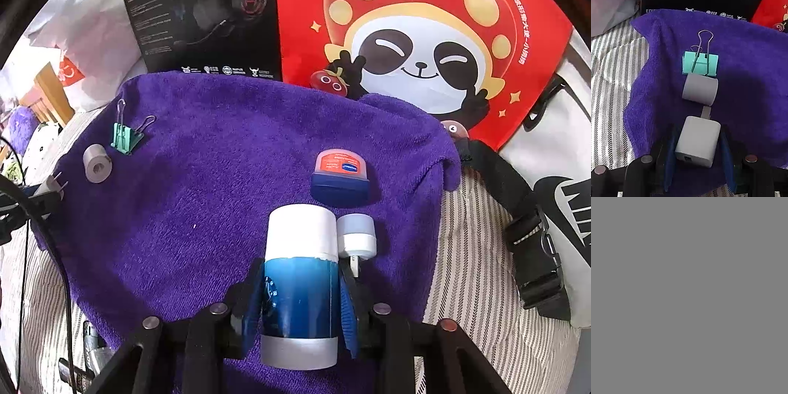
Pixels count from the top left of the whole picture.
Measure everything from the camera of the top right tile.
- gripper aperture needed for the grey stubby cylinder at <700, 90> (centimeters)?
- Around 3 cm.
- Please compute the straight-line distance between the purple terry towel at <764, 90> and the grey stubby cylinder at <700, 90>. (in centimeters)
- Around 11 cm.
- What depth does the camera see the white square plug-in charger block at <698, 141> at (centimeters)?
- Around 10 cm.
